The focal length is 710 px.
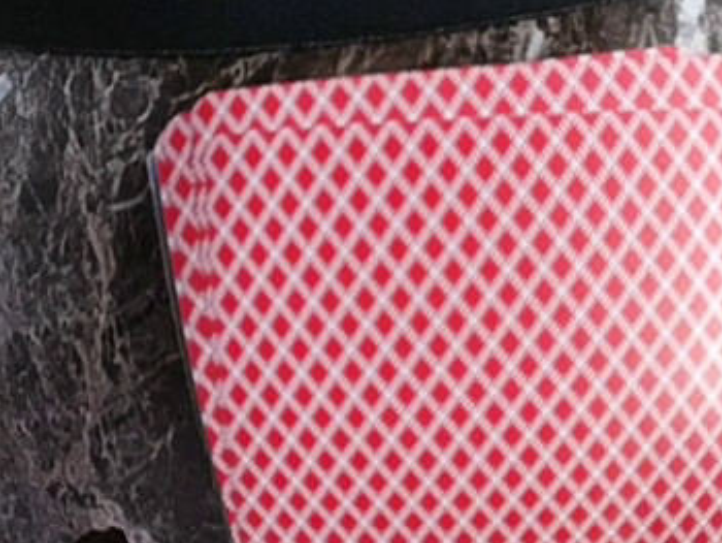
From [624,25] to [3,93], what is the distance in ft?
0.368

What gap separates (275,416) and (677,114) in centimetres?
5.7

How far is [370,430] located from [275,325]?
0.053 ft

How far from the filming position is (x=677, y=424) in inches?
2.94

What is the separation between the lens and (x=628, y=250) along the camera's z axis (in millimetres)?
73

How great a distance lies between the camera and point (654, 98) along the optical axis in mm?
70

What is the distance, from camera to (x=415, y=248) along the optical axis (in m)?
0.076

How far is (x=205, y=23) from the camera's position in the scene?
11.0 centimetres

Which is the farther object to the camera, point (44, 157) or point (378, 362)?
point (44, 157)

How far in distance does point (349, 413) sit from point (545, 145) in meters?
0.037

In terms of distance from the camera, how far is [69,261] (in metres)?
0.123

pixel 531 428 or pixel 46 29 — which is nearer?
pixel 531 428

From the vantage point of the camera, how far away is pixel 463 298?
7.6 cm

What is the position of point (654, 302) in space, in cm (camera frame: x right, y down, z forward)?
(3.2, 0.4, 7.3)

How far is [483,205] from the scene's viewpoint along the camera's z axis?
0.243ft

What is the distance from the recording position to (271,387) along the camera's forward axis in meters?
0.081

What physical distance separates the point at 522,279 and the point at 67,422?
9.5 centimetres

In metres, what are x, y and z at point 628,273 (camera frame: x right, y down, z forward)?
(0.029, 0.001, 0.073)

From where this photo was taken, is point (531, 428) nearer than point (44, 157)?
Yes

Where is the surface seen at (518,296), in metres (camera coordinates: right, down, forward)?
(0.017, 0.003, 0.075)
